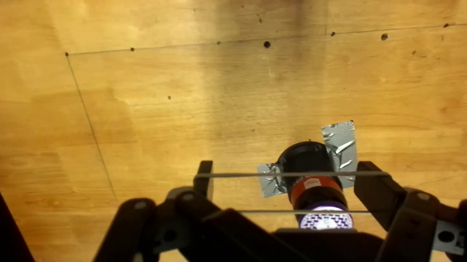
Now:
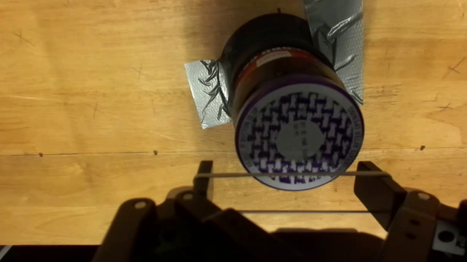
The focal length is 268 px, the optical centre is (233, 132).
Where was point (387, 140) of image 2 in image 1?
hidden
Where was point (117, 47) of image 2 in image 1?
[219, 157]
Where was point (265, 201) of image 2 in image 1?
hidden
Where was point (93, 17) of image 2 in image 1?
[209, 143]
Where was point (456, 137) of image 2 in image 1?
hidden
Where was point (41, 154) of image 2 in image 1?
hidden
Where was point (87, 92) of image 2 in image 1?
hidden
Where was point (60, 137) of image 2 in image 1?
hidden
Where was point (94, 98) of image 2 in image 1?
hidden
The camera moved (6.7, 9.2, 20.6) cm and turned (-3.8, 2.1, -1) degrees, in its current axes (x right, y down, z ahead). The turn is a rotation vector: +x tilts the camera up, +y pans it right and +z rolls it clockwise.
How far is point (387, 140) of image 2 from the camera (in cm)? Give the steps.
Same point in image 1: hidden, so can't triangulate
Depth by eye: about 28.3 cm
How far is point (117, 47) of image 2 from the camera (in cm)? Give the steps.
Same point in image 1: (219, 157)
Lens distortion: small
Without the rotation = (219, 157) rotated by (3.8, -2.1, 1) degrees = (209, 139)
Shift in x = 209 - 117 = 92 px
Pixels from centre = 209 - 233 = -24 px
Depth = (focal length * move right - pixels from centre * move ahead) / shift = (268 * 6.7 - (-24) * 20.6) / 92 = (1795.6 - (-494.4)) / 92 = 2290 / 92 = 24.9 cm
